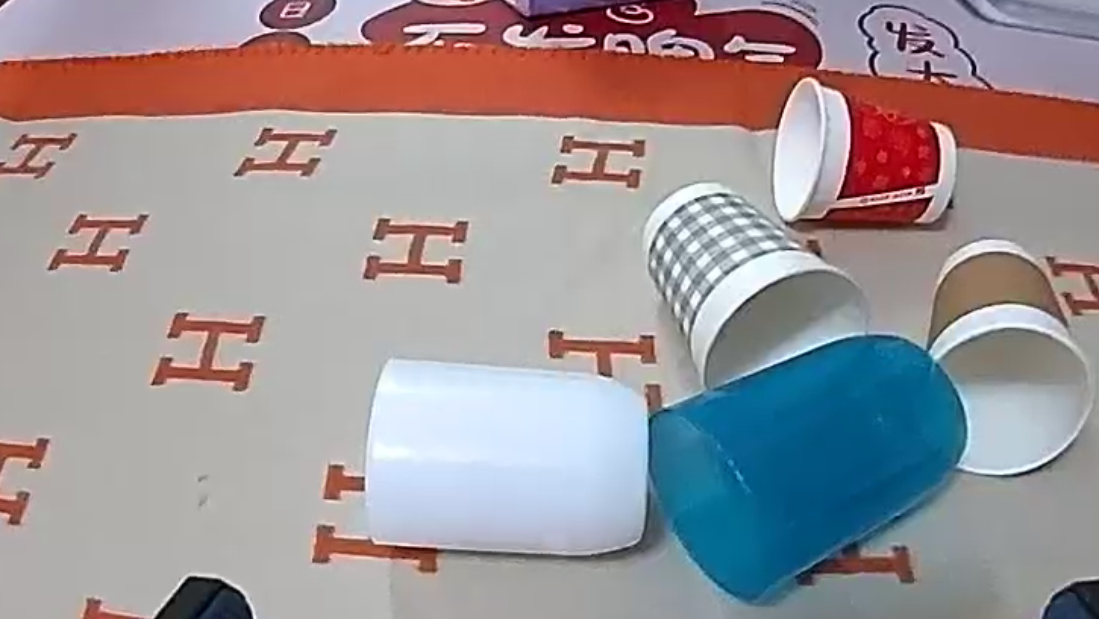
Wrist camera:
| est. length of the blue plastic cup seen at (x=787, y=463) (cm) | 11.2 |
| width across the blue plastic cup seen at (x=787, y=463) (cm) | 6.8 |
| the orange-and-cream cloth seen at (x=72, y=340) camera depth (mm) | 376 |
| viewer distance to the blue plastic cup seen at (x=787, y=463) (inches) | 11.7 |
